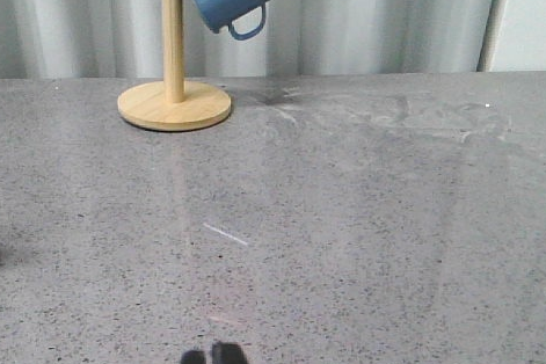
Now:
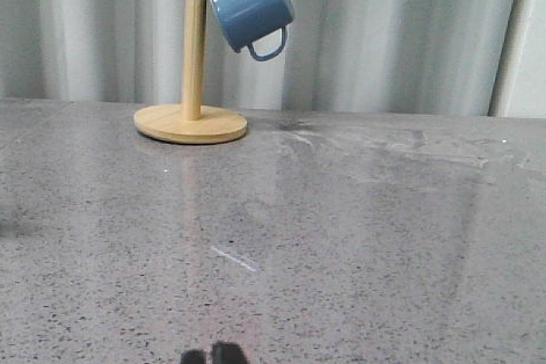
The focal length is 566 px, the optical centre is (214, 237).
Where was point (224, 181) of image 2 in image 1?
[211, 178]
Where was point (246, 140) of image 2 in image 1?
[231, 122]
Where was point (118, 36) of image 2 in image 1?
[94, 9]
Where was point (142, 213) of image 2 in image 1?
[133, 227]
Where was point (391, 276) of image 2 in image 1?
[371, 289]
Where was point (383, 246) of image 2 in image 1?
[364, 252]
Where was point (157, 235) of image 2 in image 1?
[149, 254]
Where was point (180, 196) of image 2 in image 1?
[169, 201]
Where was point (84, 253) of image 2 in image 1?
[81, 281]
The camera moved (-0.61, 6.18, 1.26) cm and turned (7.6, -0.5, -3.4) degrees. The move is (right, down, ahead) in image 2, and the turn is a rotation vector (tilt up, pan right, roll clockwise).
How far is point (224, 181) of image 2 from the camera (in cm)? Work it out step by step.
Match in image 1: (211, 178)
Lens distortion: small
Without the rotation = (211, 178) rotated by (-7.6, 0.5, 3.4) degrees = (217, 253)
Parallax in y = 253 - 181 = 72 px
Pixels from centre = 253 - 237 = 16 px
Depth = (focal length * move down - pixels from centre * move ahead) / parallax = (566 * 6.18 - 16 * 1.26) / 72 = (3497.88 - 20.16) / 72 = 3477.72 / 72 = 48.3 cm
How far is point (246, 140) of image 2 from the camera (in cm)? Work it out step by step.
Match in image 1: (231, 122)
Lens distortion: small
Without the rotation = (231, 122) rotated by (-7.6, 0.5, 3.4) degrees = (240, 200)
Parallax in y = 200 - 140 = 60 px
Pixels from centre = 200 - 237 = -37 px
Depth = (focal length * move down - pixels from centre * move ahead) / parallax = (566 * 6.18 - (-37) * 1.26) / 60 = (3497.88 - (-46.62)) / 60 = 3544.5 / 60 = 59.1 cm
